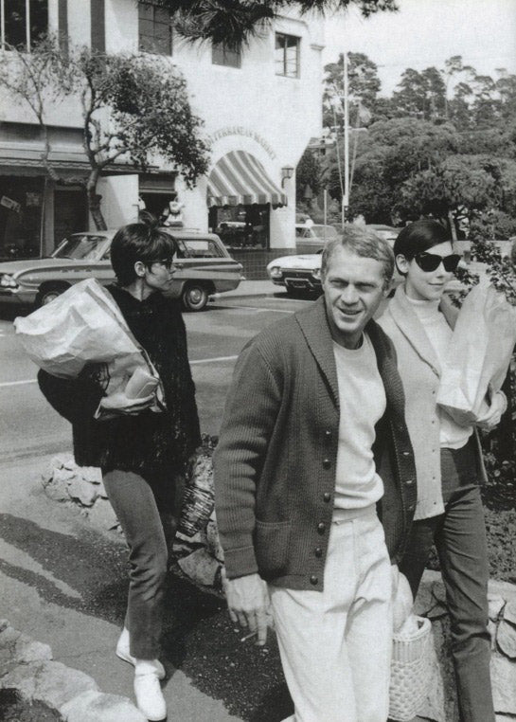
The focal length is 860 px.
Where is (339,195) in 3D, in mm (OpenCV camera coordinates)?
(4149, -8418, 43625)

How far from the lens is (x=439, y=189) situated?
4.58m

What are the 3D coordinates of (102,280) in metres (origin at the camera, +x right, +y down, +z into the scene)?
(-2.90, -1.50, 16.02)

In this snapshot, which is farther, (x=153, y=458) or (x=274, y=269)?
(x=274, y=269)

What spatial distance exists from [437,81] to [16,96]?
46619 millimetres

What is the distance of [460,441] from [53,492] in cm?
340

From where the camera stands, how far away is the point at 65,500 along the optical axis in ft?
18.3

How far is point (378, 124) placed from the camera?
37.4 meters

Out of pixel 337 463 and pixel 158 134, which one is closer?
pixel 337 463

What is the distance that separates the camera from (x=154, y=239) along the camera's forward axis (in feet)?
10.9

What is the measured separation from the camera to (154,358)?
334 cm

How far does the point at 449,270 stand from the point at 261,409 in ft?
3.68

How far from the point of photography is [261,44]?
5121 mm

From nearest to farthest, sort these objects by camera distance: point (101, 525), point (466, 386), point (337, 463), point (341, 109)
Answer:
1. point (337, 463)
2. point (466, 386)
3. point (101, 525)
4. point (341, 109)

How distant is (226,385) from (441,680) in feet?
22.3

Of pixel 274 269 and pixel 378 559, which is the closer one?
pixel 378 559

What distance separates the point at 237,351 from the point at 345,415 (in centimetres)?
1031

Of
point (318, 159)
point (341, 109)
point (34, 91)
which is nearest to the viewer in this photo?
point (34, 91)

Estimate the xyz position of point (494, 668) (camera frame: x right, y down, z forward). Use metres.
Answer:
(0.89, 1.16, 3.22)

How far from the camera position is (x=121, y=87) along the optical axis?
63.3 ft

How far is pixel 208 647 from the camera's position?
378 cm

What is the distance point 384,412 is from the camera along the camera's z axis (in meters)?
2.62

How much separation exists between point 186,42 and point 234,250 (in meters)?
21.7
